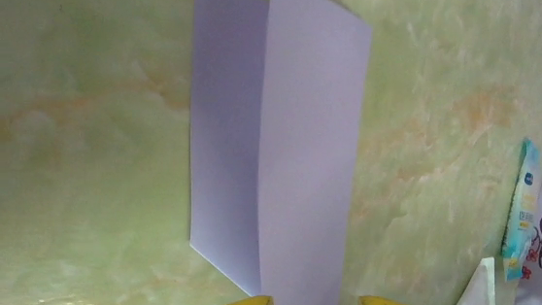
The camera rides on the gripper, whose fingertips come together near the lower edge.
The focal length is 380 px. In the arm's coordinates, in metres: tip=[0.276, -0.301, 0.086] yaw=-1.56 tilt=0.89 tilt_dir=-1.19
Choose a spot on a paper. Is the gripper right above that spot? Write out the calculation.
Paper: at (294, 152)
Spot straight below the gripper: (169, 221)
Error right in the picture ≈ 0.061 m
Error up in the picture ≈ 0.019 m
Picture right, in the arm's axes = (cos(yaw), sin(yaw)) = (cos(-1.56), sin(-1.56)) = (0.011, -1.000)
Picture up, in the arm's axes = (-sin(yaw), cos(yaw)) = (1.000, 0.011)
Move = error right × picture right + error up × picture up = 0.061 × (0.011, -1.000) + 0.019 × (1.000, 0.011) = (0.020, -0.061) m
Goal = tip + move = (0.276, -0.301) + (0.020, -0.061) = (0.296, -0.362) m
Distance to move = √(0.020² + (-0.061)²) = 0.064 m
Lined up (within 0.02 m)? 0.064 ≥ 0.02, so no
